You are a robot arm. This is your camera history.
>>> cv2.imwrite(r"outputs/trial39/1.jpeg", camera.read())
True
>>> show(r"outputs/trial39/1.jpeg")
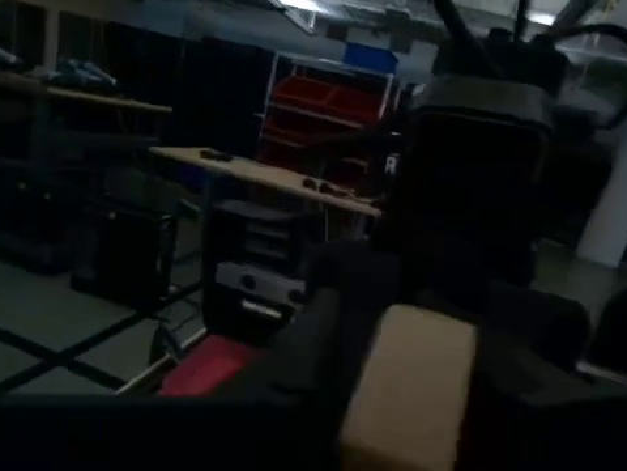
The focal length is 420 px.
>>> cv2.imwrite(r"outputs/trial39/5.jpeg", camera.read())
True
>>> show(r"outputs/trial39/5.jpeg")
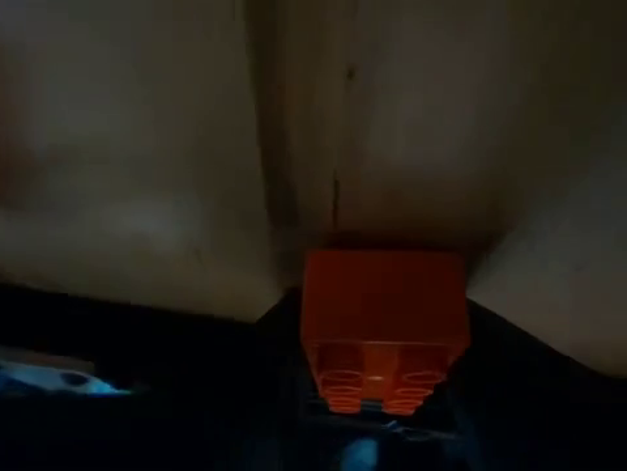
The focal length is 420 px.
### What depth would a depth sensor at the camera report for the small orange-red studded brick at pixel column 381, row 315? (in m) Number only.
0.08

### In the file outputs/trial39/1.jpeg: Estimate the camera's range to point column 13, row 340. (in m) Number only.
1.93

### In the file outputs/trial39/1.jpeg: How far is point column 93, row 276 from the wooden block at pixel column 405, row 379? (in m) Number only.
2.64

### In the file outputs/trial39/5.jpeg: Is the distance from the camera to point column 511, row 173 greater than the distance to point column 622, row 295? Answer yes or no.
no

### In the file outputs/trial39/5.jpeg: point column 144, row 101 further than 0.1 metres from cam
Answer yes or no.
no

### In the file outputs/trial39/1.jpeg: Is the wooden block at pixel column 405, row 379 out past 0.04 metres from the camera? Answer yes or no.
yes

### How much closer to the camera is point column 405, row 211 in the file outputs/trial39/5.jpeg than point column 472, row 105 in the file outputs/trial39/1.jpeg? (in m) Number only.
0.07

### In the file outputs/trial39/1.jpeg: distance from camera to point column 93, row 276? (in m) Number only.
2.40

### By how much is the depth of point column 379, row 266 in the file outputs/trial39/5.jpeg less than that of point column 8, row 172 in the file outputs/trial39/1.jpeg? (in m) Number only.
2.48

